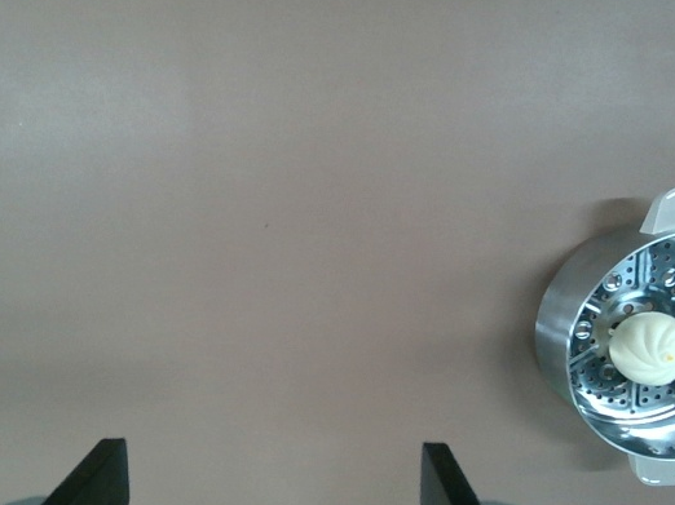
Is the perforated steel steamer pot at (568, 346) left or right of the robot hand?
Right
